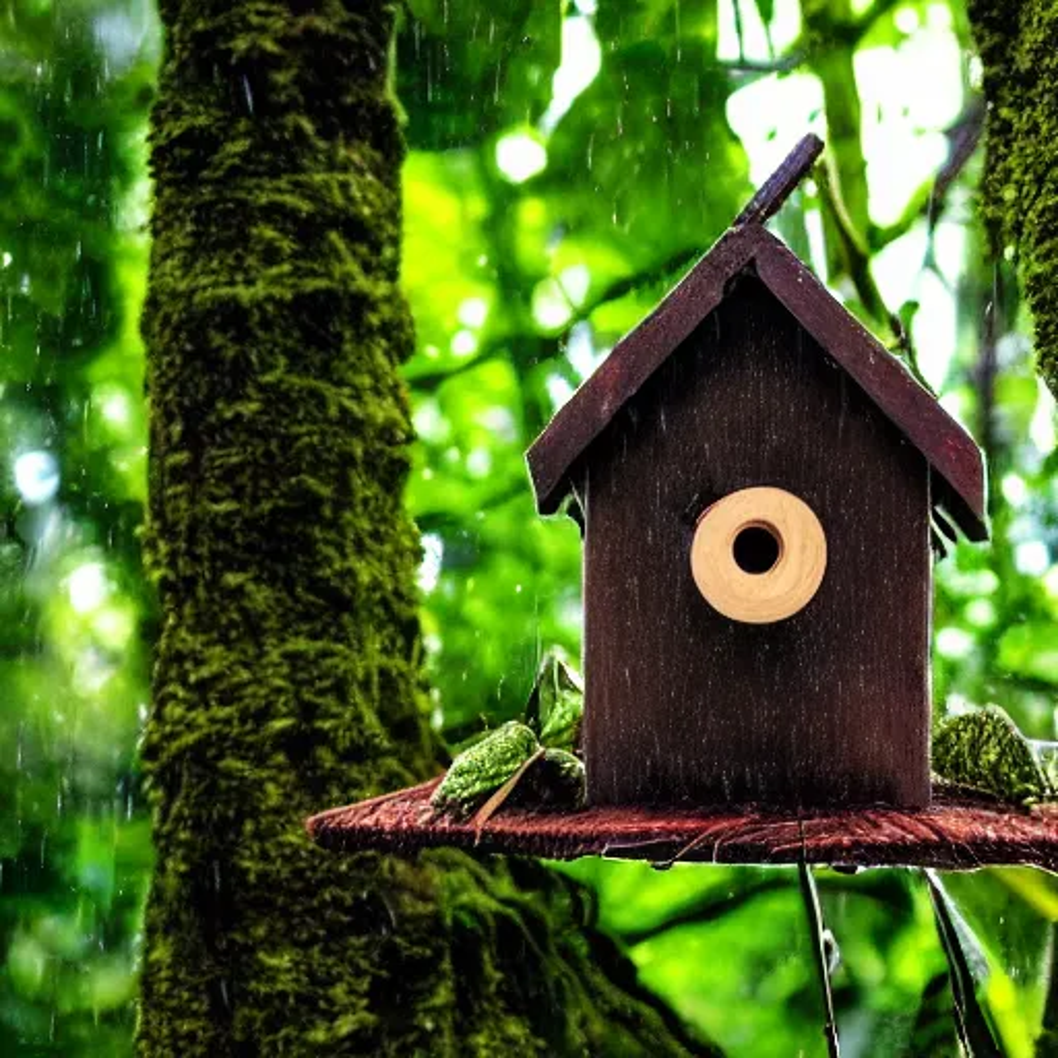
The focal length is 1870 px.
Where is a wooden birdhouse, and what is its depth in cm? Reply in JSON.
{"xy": [757, 542], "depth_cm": 71.8}
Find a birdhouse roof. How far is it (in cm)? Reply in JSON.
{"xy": [808, 315], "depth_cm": 69.2}
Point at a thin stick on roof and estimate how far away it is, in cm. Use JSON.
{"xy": [782, 182], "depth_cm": 70.3}
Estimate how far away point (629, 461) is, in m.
0.724
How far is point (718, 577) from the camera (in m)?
0.693
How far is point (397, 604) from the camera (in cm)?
93.6
